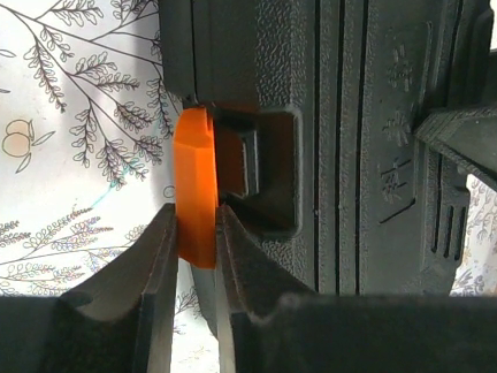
[request] What is the length of the orange latch at its widest or tallest, whichever is longer (cm)? No need to be exact.
[reply] approx. 5cm
[request] What width must the gripper clear to close on the orange latch (cm)? No need to be exact.
[reply] approx. 1cm
[request] What's the depth to the orange latch (cm)? No need to be exact.
[reply] approx. 12cm
